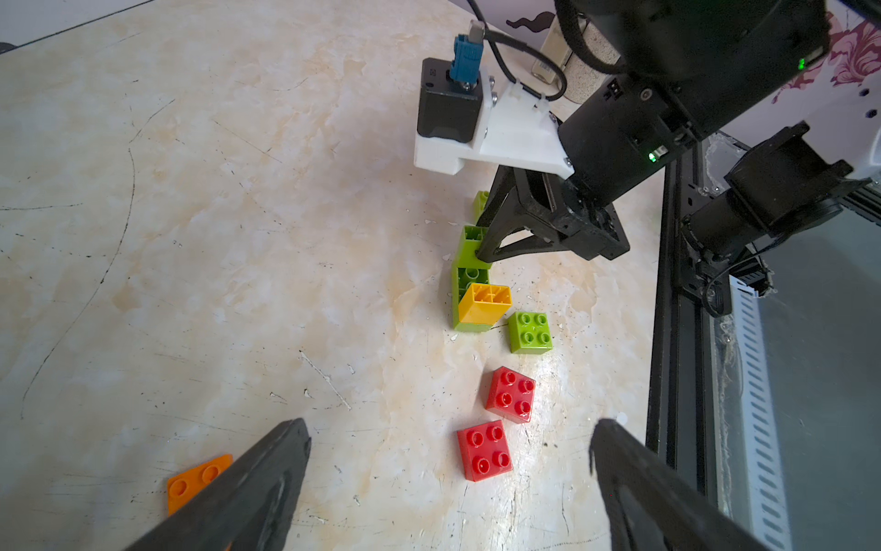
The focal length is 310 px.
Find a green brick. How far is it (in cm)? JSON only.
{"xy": [527, 324], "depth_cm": 27.7}
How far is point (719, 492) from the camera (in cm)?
26.7
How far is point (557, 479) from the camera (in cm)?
24.3
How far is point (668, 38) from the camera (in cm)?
11.7
